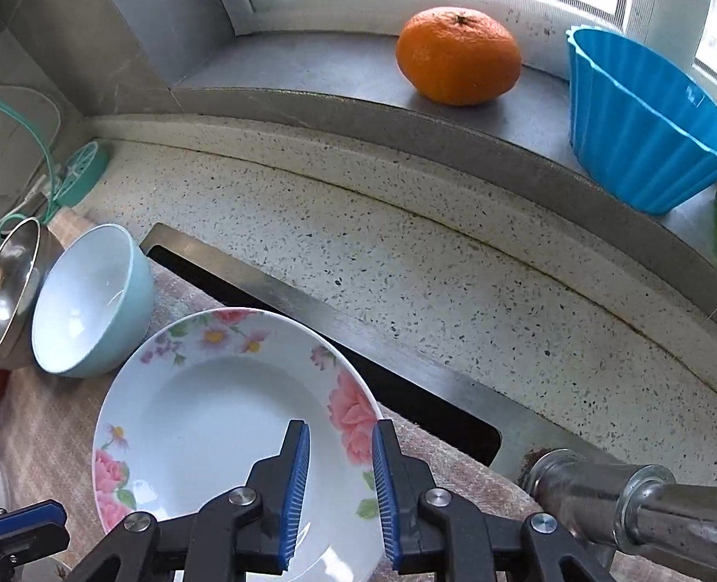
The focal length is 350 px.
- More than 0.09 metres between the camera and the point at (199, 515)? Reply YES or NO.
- NO.
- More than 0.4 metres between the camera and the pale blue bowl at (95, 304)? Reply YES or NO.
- NO.
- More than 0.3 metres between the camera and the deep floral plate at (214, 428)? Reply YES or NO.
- NO.
